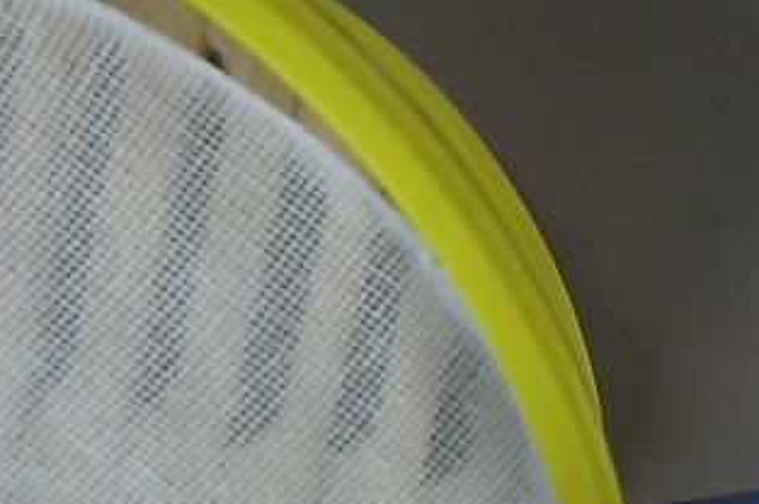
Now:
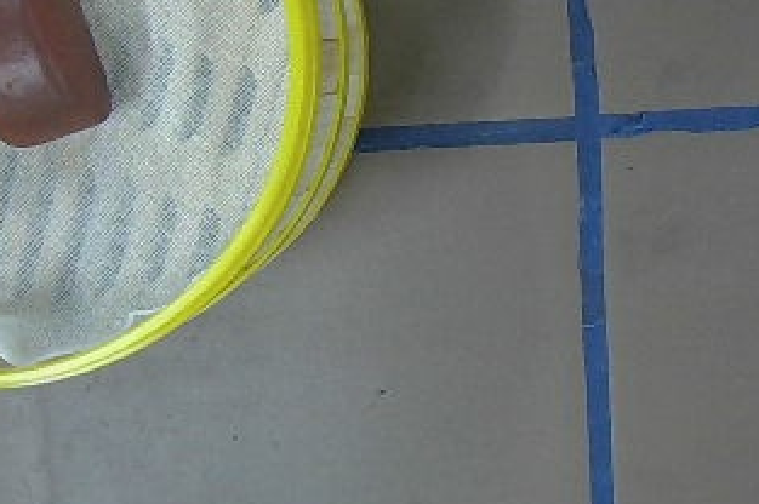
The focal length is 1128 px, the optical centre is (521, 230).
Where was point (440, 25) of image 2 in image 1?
[697, 332]
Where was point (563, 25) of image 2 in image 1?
out of view
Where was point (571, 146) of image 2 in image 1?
out of view
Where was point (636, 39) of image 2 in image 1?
out of view
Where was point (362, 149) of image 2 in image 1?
out of view
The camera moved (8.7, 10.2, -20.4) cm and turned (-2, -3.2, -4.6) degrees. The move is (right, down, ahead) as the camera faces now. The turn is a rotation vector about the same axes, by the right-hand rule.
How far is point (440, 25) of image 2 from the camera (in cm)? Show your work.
Same point in image 1: (697, 332)
Lens distortion: small
Corrected for the turn = (697, 332) rotated by (2, 3.2, 4.6) degrees = (754, 310)
Shift in x = 754 − 440 = 314 px
Pixels from centre = 754 − 521 = 233 px
Depth = (focal length × move right − pixels from centre × move ahead) / shift = (1128 × 8.7 − 233 × (-20.4)) / 314 = (9813.6 − (-4753.2)) / 314 = 14566.8 / 314 = 46.4 cm
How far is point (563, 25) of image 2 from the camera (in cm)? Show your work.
Same point in image 1: out of view, so can't triangulate
Depth ≈ 46.0 cm
